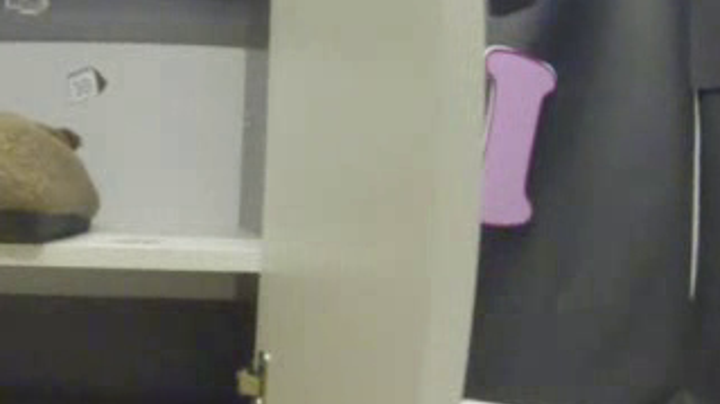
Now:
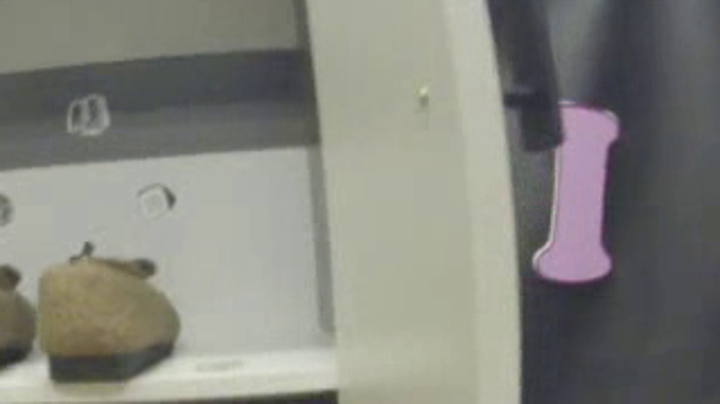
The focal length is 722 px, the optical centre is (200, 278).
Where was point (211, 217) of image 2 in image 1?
[140, 104]
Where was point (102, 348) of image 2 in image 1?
[19, 203]
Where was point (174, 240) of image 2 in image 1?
[101, 121]
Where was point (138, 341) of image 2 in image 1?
[56, 206]
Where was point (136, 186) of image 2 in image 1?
[68, 67]
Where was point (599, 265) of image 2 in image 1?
[520, 211]
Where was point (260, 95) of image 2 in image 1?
out of view
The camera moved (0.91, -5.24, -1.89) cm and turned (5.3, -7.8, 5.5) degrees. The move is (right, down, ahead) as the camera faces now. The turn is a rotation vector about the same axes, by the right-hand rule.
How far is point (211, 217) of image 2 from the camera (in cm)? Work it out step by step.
In image 1: (140, 104)
Lens distortion: too large to triangulate
Depth by eye ≈ 73.2 cm
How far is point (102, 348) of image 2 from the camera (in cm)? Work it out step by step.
In image 1: (19, 203)
Lens distortion: too large to triangulate
Depth by eye ≈ 45.3 cm
